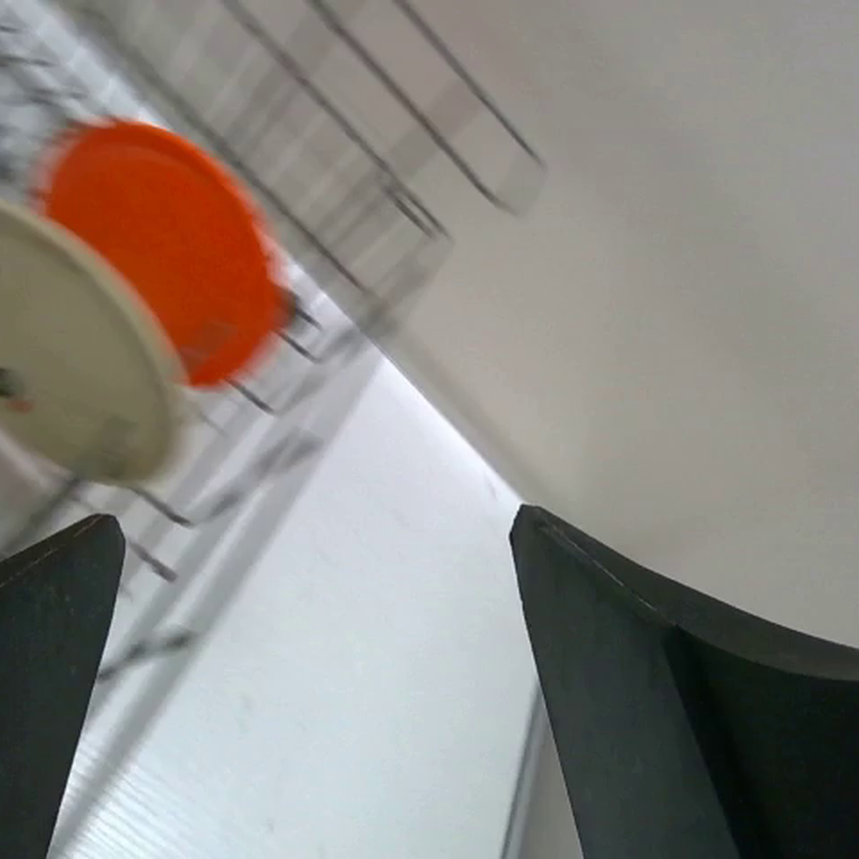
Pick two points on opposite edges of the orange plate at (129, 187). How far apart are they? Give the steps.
Real size ≈ 14.1 cm
Opposite edges: (79, 127), (264, 344)
Size in the image = √((264 - 79)² + (344 - 127)²) = 285 px
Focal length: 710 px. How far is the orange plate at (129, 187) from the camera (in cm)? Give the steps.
Depth = focal length · real size / size in the image = 710 · 14.1 / 285 = 35.1 cm
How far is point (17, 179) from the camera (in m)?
0.46
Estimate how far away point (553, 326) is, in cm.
60.1
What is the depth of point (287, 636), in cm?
45.5
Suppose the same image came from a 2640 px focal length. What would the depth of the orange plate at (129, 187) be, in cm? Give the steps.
Depth = focal length · real size / size in the image = 2640 · 14.1 / 285 = 130.6 cm
